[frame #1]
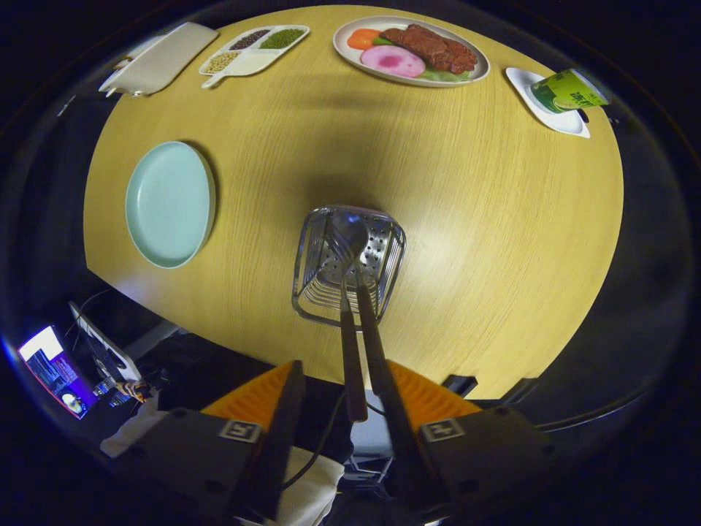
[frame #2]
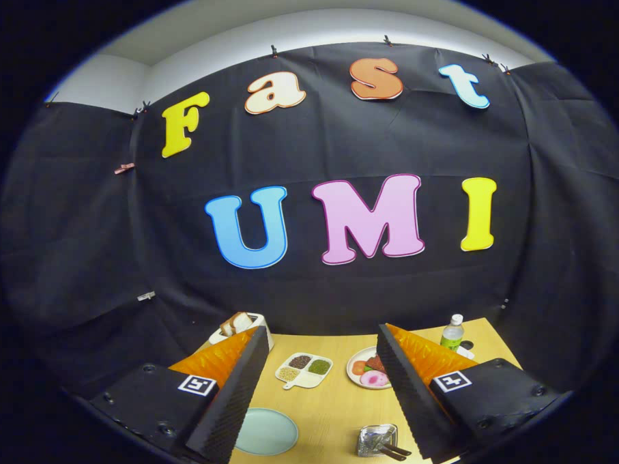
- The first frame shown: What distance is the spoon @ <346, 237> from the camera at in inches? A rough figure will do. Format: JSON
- {"estimate_in": 10}
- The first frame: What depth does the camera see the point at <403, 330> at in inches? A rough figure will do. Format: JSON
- {"estimate_in": 12}
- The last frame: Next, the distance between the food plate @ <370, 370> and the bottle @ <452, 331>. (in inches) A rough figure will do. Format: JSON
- {"estimate_in": 11}
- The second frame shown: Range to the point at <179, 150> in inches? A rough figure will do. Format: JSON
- {"estimate_in": 31}
